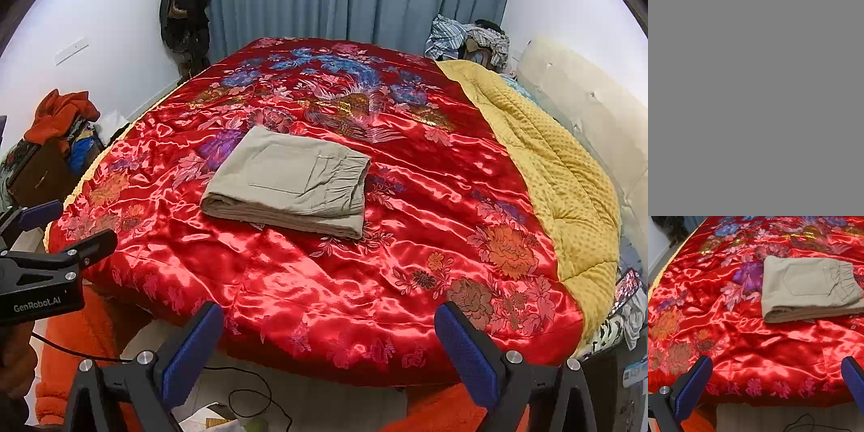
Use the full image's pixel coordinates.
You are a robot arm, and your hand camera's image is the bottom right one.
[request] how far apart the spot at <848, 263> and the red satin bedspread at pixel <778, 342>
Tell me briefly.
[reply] About 33.5 cm, straight-line.
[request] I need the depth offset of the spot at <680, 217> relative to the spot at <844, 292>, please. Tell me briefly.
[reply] Something like 153.7 cm.
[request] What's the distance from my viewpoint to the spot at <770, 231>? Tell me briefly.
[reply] 67.0 cm.
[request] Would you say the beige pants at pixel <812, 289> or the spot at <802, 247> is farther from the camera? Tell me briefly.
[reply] The spot at <802, 247>.
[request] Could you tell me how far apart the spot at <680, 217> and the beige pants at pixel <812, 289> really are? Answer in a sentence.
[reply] The distance is about 264.7 cm.
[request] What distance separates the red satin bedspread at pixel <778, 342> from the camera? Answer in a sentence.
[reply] I'd say 35.1 cm.
